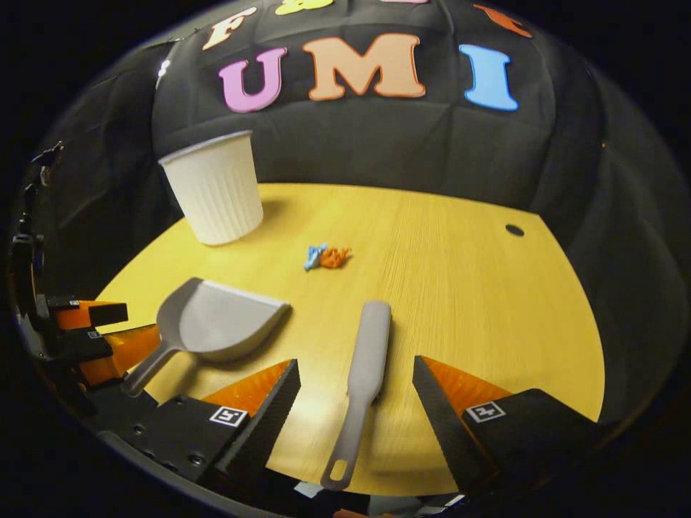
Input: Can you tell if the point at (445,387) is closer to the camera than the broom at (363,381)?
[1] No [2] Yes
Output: [2] Yes
